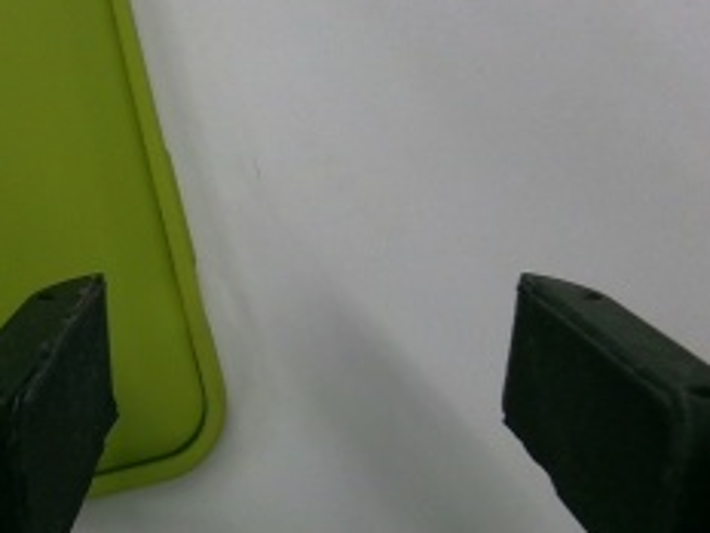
The surface at [472, 510] lies at roughly 146 mm from the camera.
Of the two, the surface at [546, 356] and the surface at [93, 7], the one nearest the camera is the surface at [546, 356].
The surface at [436, 295] sits 158 mm from the camera.
Going straight from the surface at [622, 381] to the surface at [472, 510] covers 79 mm.
In terms of distance to the camera, between the surface at [622, 381] and the surface at [381, 29] the larger belongs to the surface at [381, 29].
The distance of the surface at [93, 7] from the surface at [546, 356] is about 137 mm.
The picture puts the surface at [696, 421] at a depth of 70 mm.
The actual distance between the surface at [696, 421] and the surface at [436, 295] is close to 90 mm.
